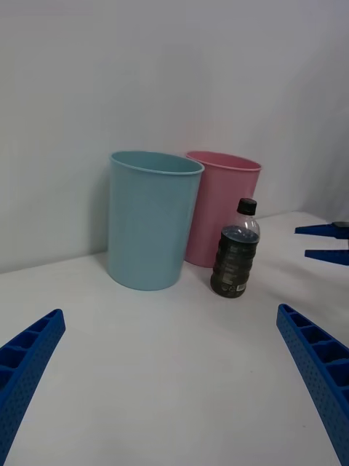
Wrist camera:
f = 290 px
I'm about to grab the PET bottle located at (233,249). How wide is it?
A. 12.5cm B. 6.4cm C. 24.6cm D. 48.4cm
B
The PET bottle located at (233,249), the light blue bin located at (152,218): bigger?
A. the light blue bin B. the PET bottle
A
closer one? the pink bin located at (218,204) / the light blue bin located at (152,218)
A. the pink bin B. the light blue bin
B
